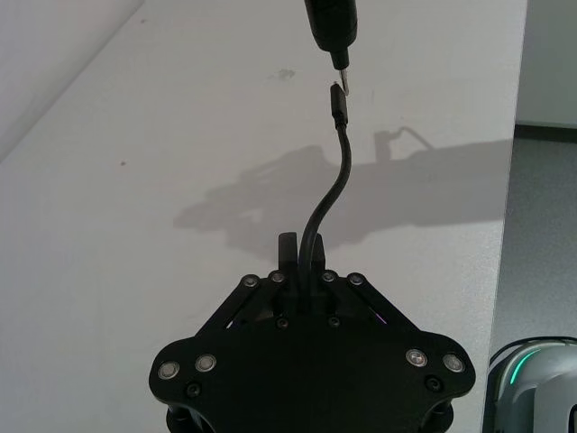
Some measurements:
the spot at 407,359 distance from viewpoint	11 cm
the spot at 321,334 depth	11 cm
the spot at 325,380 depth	10 cm
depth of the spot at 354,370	10 cm
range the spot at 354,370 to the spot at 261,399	3 cm
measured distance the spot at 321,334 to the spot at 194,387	4 cm
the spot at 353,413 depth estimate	9 cm
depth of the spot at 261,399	9 cm
